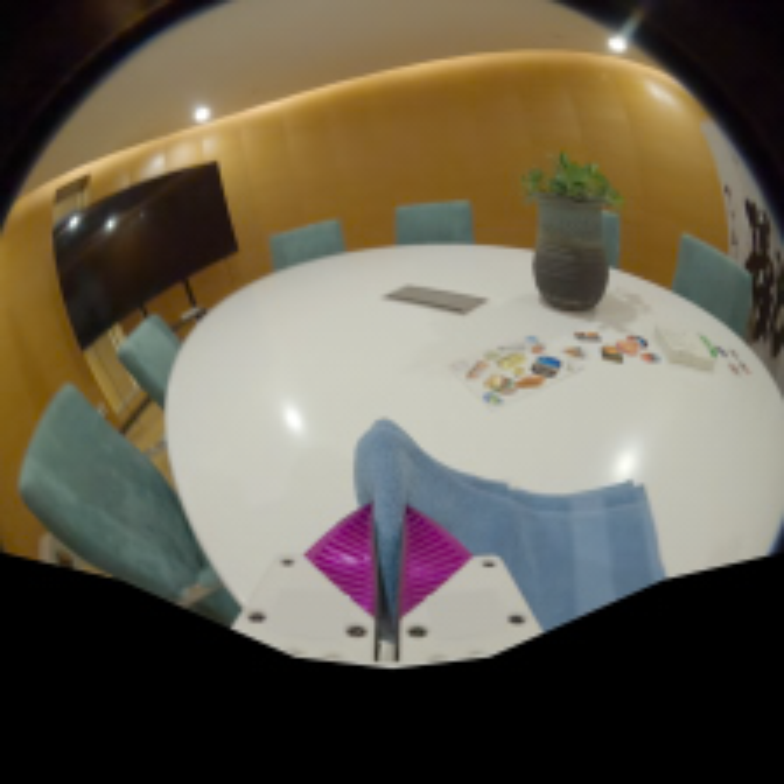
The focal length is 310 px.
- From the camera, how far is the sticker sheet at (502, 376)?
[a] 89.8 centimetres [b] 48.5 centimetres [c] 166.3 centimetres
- [b] 48.5 centimetres
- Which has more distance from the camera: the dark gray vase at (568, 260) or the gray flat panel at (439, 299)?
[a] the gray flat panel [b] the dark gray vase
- [a] the gray flat panel
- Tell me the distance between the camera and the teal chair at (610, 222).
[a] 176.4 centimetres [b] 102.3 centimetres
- [b] 102.3 centimetres
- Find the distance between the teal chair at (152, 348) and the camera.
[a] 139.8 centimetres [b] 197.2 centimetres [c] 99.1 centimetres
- [c] 99.1 centimetres
